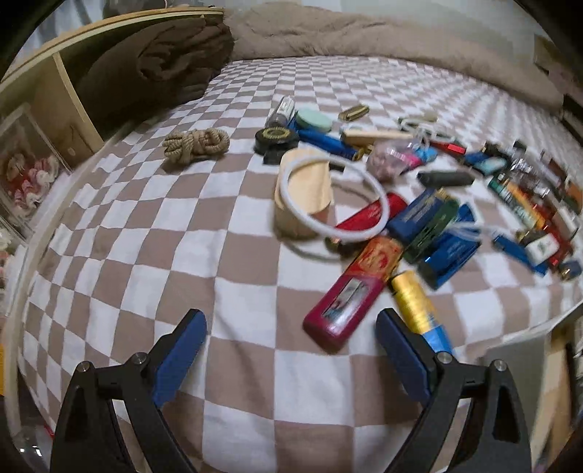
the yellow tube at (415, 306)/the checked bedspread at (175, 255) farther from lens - The checked bedspread
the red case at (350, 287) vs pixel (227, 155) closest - The red case at (350, 287)
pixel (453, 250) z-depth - 0.13 m
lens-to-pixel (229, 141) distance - 0.22 m
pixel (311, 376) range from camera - 0.10 m
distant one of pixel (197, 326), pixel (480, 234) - Pixel (480, 234)
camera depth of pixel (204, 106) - 0.35 m
